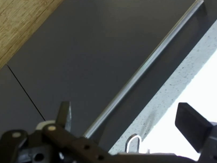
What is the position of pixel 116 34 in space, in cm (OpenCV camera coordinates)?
(1.9, -12.1, 51.9)

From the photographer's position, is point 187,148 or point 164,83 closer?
point 164,83

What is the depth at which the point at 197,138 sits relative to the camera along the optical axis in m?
0.137

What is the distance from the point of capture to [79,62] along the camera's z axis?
53.7 cm

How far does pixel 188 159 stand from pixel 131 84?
25.1cm

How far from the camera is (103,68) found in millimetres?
460

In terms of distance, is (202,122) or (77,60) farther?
(77,60)

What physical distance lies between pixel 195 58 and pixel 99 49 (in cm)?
25.1

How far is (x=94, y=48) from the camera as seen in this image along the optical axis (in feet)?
1.753

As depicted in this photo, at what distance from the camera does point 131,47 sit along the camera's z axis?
1.488ft

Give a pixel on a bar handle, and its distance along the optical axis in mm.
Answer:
[148, 64], 353 mm

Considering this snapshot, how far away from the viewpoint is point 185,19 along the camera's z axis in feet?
1.219

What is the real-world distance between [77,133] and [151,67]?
18.6cm

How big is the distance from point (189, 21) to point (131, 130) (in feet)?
0.746

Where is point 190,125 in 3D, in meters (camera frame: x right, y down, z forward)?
(0.057, 0.031, 0.145)

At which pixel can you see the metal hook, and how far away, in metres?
(134, 134), 0.274 metres

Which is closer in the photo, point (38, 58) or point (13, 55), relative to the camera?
point (38, 58)

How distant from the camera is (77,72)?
0.510 m

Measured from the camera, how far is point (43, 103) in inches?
19.86
